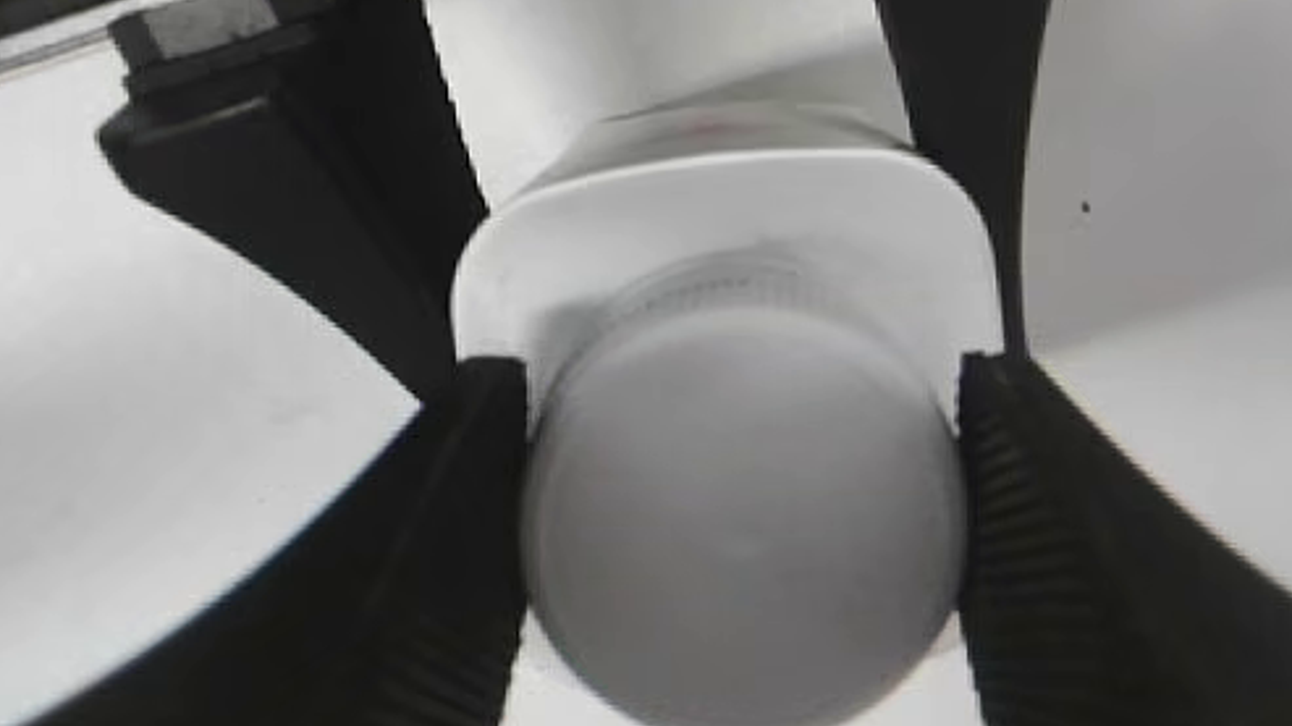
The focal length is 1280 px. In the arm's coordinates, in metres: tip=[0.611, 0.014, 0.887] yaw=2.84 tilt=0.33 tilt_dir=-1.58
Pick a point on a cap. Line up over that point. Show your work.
Cap: pixel (742, 533)
Where the gripper would land: (747, 456)
Error right in the image ≈ 0.002 m
Error up in the image ≈ 0.002 m
Image right, in the arm's axes = (cos(yaw), sin(yaw)) = (cos(2.84), sin(2.84)) = (-0.955, 0.297)
Image up, in the arm's axes = (-sin(yaw), cos(yaw)) = (-0.297, -0.955)
Move = error right × image right + error up × image up = 0.002 × (-0.955, 0.297) + 0.002 × (-0.297, -0.955) = (-0.003, -0.001) m
New position = tip + move = (0.611, 0.014) + (-0.003, -0.001) = (0.608, 0.013) m
Distance to move = √((-0.003)² + (-0.001)²) = 0.003 m
Lined up before moving (within 0.02 m)? 0.003 < 0.02, so yes
